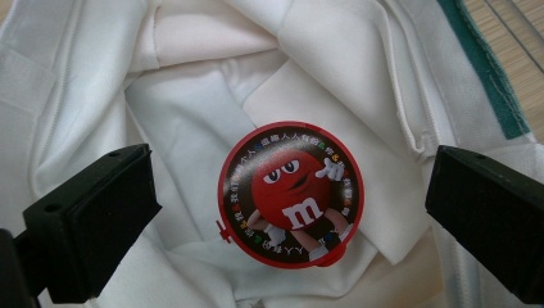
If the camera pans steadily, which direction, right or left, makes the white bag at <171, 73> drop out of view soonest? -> right
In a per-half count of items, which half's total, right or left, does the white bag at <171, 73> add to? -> left
